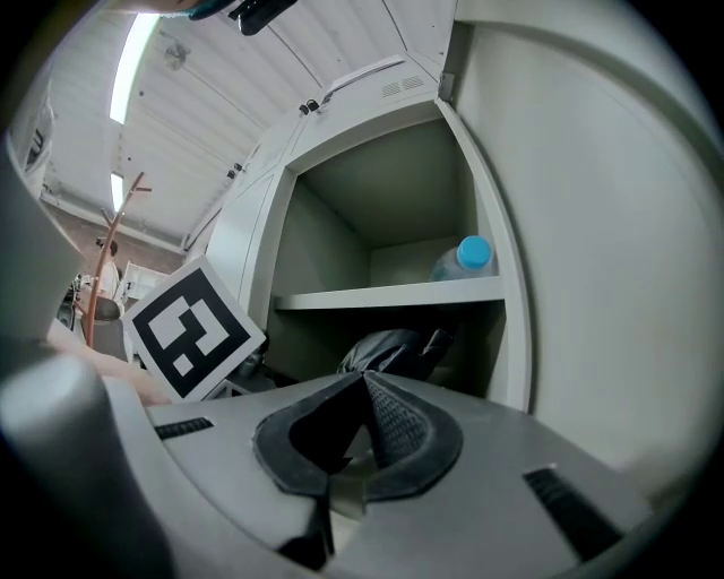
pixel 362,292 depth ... 17.8 centimeters
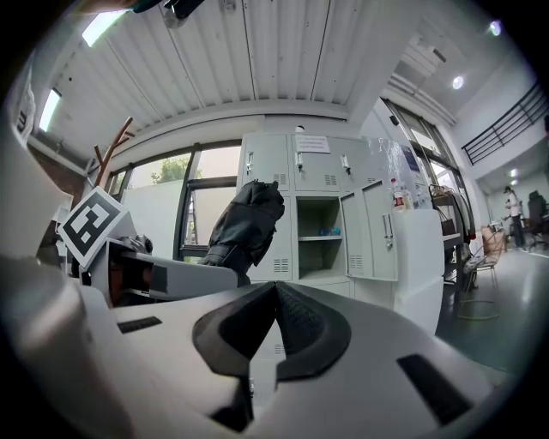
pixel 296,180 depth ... 68.5 centimeters
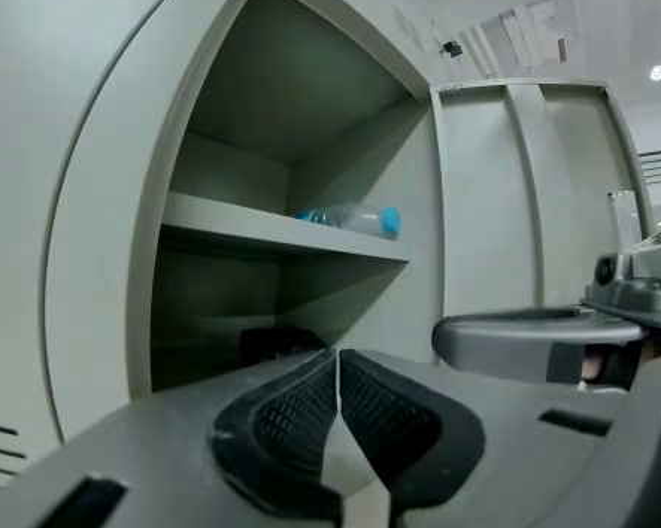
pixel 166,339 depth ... 37.7 centimeters
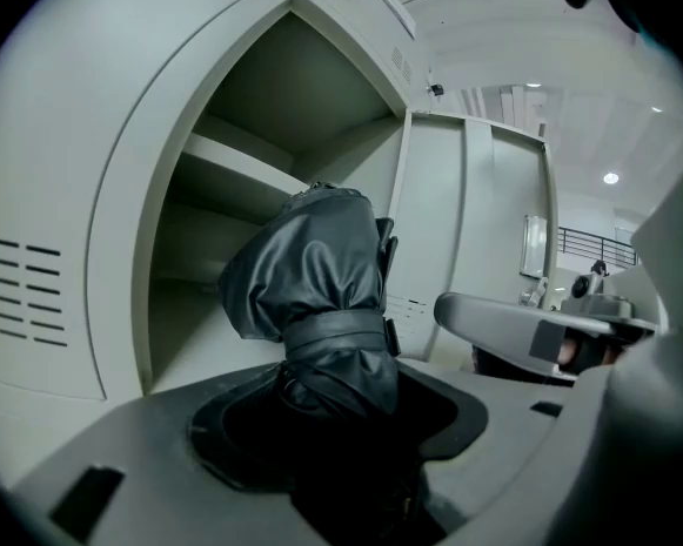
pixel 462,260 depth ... 20.8 centimeters
